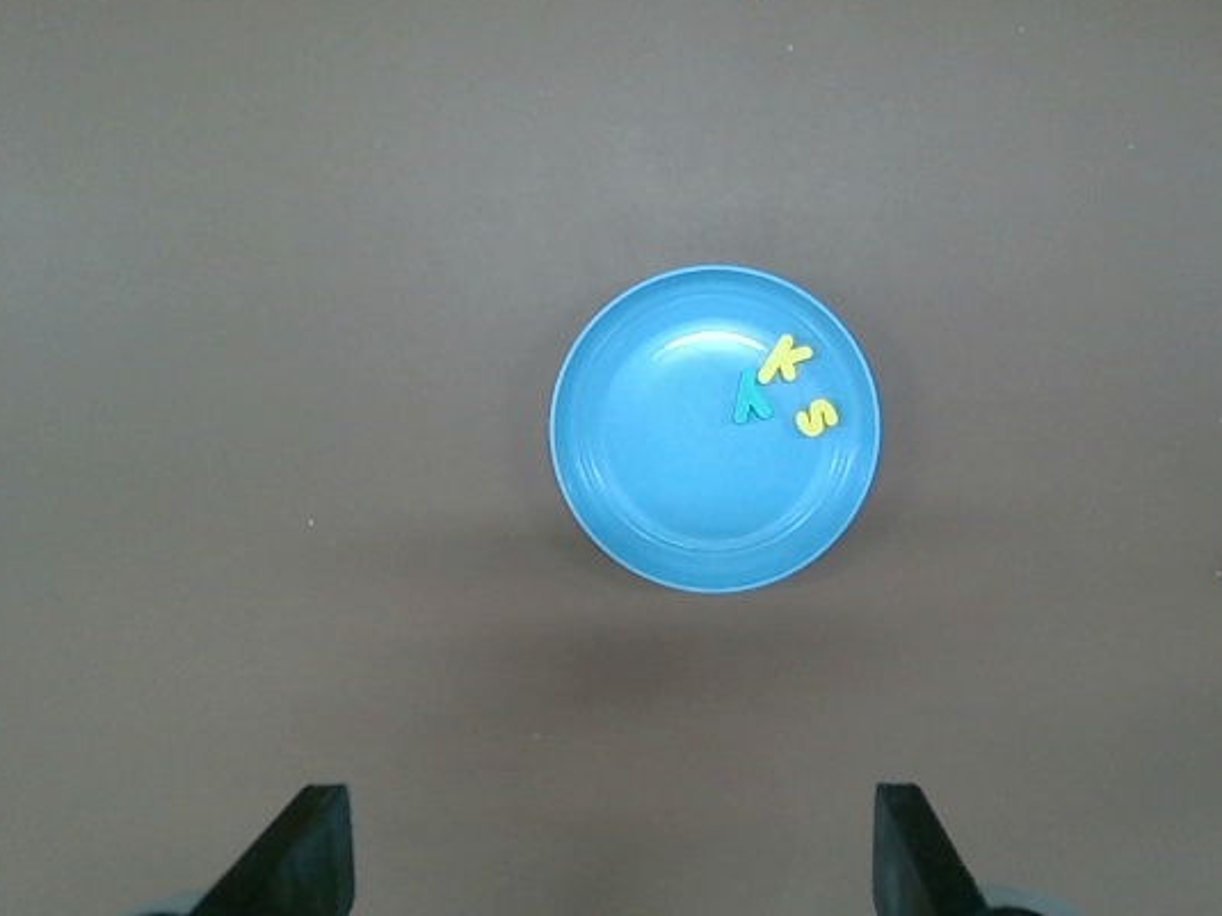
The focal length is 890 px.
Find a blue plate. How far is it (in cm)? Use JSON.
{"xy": [713, 476], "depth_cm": 55.4}
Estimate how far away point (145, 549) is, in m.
0.570
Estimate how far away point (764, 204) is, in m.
0.536
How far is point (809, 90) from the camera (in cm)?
52.5
